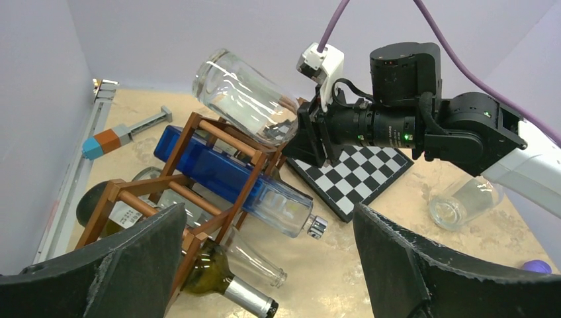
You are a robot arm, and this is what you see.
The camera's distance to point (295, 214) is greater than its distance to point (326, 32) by 5.7 inches.
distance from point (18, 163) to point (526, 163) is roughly 27.2 inches
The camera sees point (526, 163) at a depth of 10.9 inches.
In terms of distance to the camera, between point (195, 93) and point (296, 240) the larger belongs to point (296, 240).
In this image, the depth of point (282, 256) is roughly 22.5 inches.
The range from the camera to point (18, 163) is 17.8 inches.
